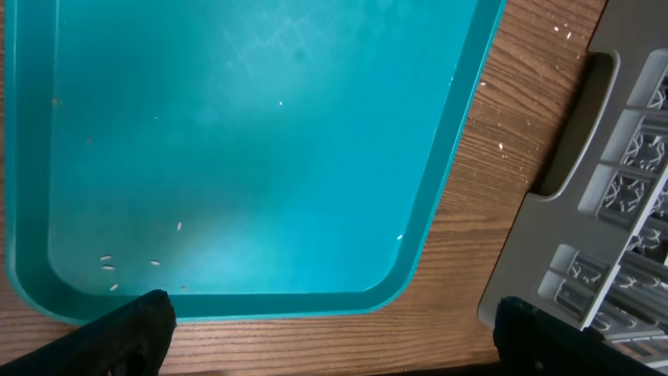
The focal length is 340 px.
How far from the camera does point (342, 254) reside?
308 millimetres

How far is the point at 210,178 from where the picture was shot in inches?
9.49

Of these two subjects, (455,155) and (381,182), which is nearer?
(381,182)

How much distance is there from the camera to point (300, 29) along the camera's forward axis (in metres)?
0.230

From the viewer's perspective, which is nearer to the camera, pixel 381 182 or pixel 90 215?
pixel 90 215

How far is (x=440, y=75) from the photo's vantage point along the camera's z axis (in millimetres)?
284

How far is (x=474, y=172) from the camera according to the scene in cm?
33.9

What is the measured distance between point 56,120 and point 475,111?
31.7 cm

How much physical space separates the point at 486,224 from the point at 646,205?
0.437 ft

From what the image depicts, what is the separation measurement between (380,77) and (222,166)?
137 mm

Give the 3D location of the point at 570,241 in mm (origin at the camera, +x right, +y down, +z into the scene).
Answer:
(237, 53, 338)

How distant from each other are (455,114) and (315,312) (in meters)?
0.213

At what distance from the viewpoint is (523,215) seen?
0.382 metres

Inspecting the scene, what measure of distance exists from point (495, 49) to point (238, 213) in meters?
0.262

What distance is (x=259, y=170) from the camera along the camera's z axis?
25.3 centimetres

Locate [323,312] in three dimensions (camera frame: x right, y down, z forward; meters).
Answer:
(-0.011, 0.112, 0.306)

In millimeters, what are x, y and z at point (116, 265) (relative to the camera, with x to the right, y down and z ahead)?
(-154, 54, 236)

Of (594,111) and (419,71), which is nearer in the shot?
(419,71)

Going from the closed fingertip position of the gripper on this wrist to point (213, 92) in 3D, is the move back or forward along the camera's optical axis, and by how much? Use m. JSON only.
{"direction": "forward", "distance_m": 0.128}

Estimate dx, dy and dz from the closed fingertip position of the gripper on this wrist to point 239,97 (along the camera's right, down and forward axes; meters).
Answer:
(-0.064, -0.096, 0.135)

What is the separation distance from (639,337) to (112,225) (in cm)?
48.9

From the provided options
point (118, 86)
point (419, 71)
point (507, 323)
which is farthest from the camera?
point (419, 71)

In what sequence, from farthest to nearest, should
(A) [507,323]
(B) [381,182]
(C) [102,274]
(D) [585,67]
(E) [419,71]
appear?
(D) [585,67], (B) [381,182], (E) [419,71], (C) [102,274], (A) [507,323]

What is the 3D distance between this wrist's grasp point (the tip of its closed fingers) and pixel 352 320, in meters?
0.267

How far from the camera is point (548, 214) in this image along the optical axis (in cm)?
35.9

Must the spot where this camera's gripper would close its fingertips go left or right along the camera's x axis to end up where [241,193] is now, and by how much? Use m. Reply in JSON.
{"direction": "left", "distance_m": 0.069}

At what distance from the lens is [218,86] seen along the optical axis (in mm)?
223
